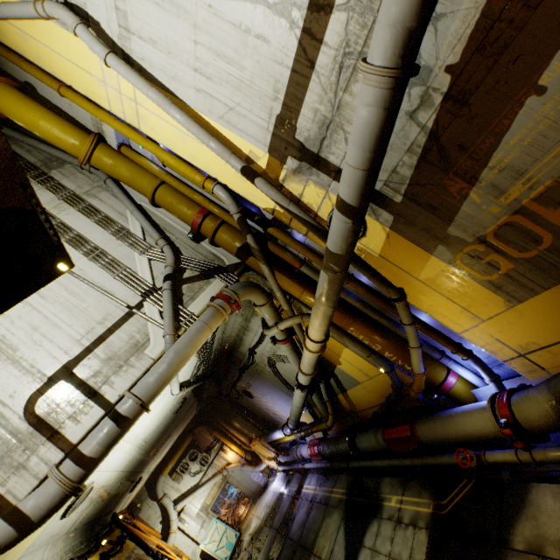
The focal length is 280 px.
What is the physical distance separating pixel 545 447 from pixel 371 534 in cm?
555

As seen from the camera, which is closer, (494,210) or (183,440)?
(494,210)

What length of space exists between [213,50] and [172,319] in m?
5.43

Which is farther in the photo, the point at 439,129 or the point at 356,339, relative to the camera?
the point at 356,339

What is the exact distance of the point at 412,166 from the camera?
176 inches

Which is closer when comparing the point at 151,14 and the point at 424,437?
the point at 151,14

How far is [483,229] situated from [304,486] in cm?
1462

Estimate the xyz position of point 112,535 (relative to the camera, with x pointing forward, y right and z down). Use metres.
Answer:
(11.88, -7.11, 10.85)

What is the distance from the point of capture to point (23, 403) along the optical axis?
5.34 m

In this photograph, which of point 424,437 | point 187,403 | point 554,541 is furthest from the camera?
point 187,403

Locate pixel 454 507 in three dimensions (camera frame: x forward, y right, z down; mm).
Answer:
(6105, 3806, 4951)

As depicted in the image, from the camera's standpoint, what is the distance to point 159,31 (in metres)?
5.14

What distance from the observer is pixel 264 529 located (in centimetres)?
1522

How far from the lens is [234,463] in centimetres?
2050

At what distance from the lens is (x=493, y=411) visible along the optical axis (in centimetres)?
564

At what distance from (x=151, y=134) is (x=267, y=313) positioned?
558 cm

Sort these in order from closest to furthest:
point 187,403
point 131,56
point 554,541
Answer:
point 554,541 < point 131,56 < point 187,403

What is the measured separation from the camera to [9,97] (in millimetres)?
6871

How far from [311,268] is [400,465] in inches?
250

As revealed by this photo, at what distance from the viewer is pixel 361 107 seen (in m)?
3.26

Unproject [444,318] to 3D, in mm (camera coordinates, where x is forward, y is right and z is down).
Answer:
(6090, 3587, 847)

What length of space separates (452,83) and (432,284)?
3.47 m

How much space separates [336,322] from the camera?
7672 mm
